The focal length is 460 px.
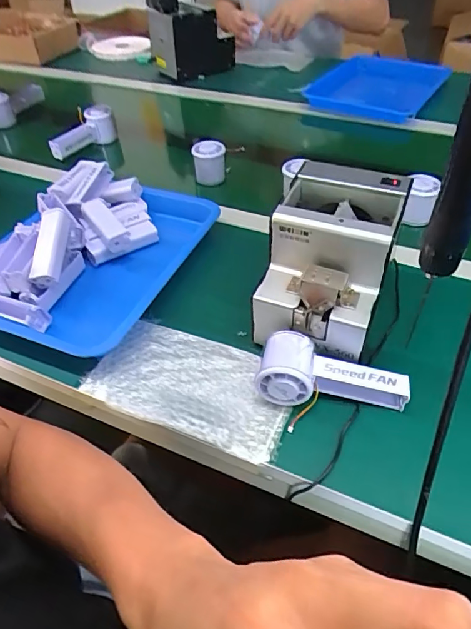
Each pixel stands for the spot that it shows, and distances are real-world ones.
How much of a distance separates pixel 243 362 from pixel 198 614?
0.363m

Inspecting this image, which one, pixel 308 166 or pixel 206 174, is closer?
pixel 308 166

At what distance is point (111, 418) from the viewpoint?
1.723ft

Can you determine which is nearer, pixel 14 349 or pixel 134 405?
pixel 134 405

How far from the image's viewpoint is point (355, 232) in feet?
1.475

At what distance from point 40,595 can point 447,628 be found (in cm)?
27.8

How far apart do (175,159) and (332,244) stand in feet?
3.729

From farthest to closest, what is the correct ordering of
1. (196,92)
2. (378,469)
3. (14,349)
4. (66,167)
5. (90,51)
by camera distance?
1. (90,51)
2. (196,92)
3. (66,167)
4. (14,349)
5. (378,469)

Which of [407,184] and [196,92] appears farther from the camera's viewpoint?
[196,92]

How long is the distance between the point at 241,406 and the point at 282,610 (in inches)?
13.24

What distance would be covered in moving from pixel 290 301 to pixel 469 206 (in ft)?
0.632

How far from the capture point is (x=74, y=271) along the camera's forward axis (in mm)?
645

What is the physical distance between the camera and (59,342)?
53.3 centimetres

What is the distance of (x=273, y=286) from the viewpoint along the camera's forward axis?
50.5 cm

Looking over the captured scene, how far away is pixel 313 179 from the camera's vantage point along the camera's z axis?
51.9 cm

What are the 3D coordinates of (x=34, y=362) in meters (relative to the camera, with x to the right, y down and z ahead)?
(-0.236, 0.056, 0.542)

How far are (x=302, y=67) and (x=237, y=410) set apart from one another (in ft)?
4.257

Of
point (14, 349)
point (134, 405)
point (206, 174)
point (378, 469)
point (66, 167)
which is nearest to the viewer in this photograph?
point (378, 469)

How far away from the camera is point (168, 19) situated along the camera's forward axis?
109.3cm

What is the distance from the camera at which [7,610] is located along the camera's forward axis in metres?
0.267

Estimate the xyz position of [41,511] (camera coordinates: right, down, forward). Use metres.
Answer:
(-0.130, 0.132, 0.311)

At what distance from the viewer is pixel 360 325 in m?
0.452

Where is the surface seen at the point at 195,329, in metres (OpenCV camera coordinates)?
(-0.048, 0.018, 0.559)
